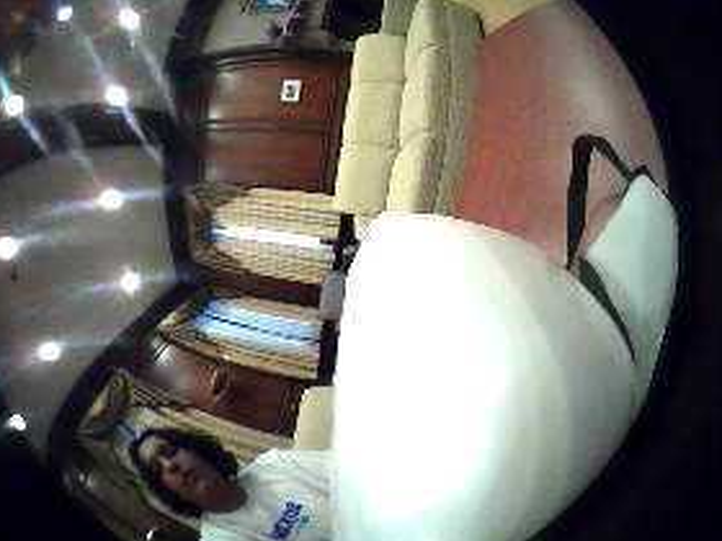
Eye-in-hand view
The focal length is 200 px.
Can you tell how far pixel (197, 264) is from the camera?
3.50 metres
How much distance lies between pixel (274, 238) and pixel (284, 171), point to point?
1.18 metres
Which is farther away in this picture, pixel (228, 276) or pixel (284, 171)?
Pixel (228, 276)
